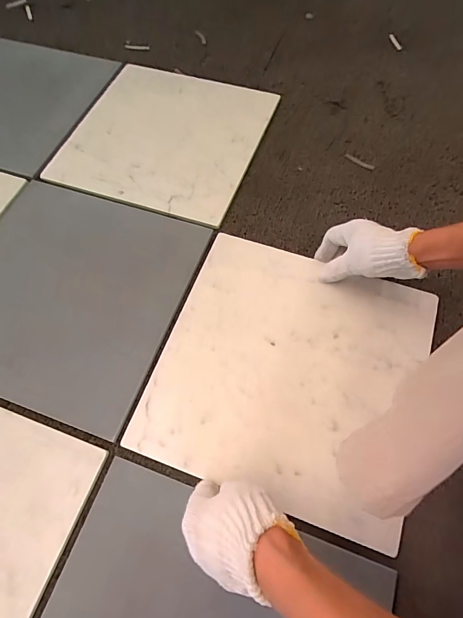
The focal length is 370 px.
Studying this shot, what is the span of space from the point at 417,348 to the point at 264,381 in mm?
191

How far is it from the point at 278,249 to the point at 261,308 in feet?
0.311

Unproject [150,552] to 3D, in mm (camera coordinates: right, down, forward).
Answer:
(-78, 235, 359)

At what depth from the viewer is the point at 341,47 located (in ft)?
2.394

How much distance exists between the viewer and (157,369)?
452 millimetres

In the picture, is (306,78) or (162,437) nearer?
(162,437)

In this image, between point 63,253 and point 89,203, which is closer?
point 63,253

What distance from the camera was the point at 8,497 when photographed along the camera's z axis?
38.9 cm

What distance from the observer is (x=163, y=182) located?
581 millimetres

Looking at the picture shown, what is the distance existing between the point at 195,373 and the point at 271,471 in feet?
0.452

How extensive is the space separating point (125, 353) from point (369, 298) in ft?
1.062

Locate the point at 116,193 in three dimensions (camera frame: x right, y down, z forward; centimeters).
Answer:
(-17.8, -17.8, 57.4)

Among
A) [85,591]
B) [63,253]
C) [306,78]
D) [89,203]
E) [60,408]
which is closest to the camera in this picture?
[85,591]

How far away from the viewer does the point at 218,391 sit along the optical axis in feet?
1.430

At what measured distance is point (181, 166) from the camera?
593mm

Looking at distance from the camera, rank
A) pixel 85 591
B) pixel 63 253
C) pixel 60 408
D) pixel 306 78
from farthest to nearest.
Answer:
1. pixel 306 78
2. pixel 63 253
3. pixel 60 408
4. pixel 85 591

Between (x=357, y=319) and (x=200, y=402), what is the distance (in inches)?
8.75

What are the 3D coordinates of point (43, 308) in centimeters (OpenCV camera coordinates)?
(-24.2, -0.1, 47.8)

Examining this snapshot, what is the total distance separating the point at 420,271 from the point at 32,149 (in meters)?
0.624

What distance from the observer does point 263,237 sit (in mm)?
547

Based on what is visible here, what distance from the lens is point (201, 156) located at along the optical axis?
0.597m

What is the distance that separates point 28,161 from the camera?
0.610m

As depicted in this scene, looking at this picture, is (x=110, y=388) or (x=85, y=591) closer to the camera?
(x=85, y=591)
